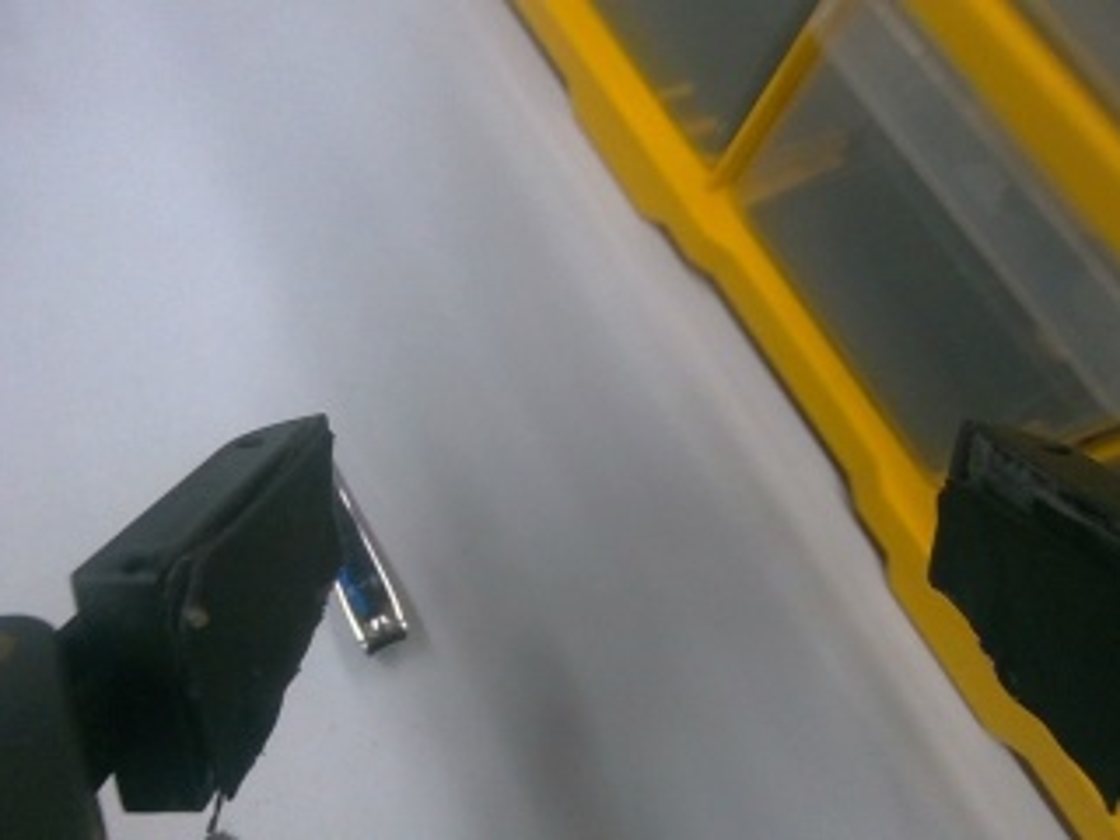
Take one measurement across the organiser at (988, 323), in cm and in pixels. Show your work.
True size ~ 10.8 cm
Opposite edges: (799, 95), (1080, 435)
Size in pixels = sqrt((1080 - 799)**2 + (435 - 95)**2) = 441 px
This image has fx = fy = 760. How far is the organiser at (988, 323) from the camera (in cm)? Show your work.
Distance = focal length * true size / size in pixels = 760 * 10.8 / 441 = 18.6 cm
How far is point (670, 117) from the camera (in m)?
0.248
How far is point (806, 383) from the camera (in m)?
0.230
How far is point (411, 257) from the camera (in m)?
0.235
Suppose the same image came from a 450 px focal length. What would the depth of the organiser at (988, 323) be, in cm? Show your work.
Distance = focal length * true size / size in pixels = 450 * 10.8 / 441 = 11.0 cm
